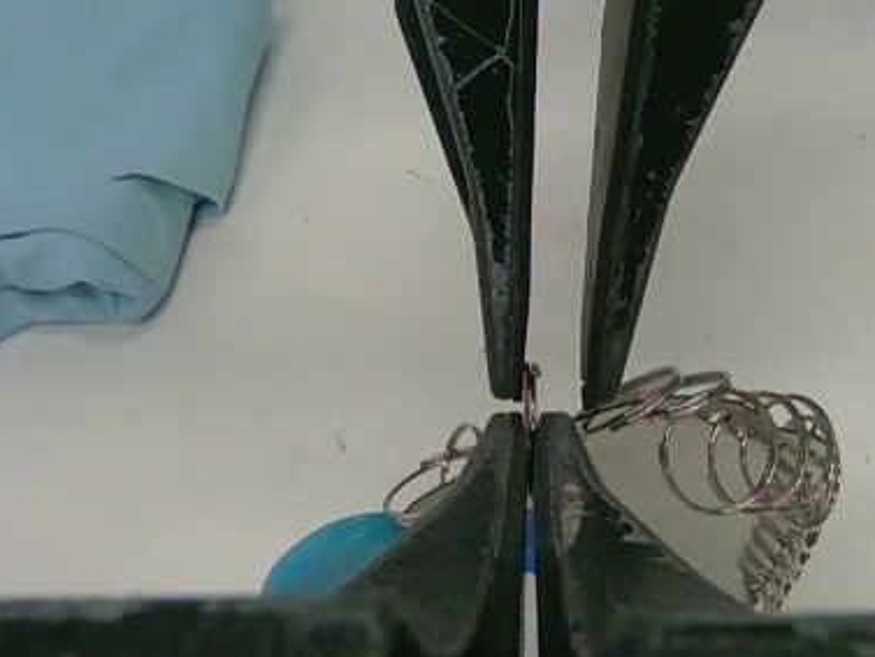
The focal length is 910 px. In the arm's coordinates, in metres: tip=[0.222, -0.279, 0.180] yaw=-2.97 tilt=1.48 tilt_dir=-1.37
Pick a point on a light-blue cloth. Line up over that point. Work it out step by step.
Light-blue cloth: pixel (45, 124)
Where the gripper would land: (719, 655)
Error right in the picture ≈ -0.313 m
Error up in the picture ≈ 0.285 m
Picture right, in the arm's axes = (cos(yaw), sin(yaw)) = (cos(-2.97), sin(-2.97)) = (-0.985, -0.171)
Picture up, in the arm's axes = (-sin(yaw), cos(yaw)) = (0.171, -0.985)
Move = error right × picture right + error up × picture up = -0.313 × (-0.985, -0.171) + 0.285 × (0.171, -0.985) = (0.357, -0.227) m
New position = tip + move = (0.222, -0.279) + (0.357, -0.227) = (0.579, -0.506) m
Distance to move = √(0.357² + (-0.227)²) = 0.423 m
Lined up already (within 0.02 m)? 0.423 ≥ 0.02, so no
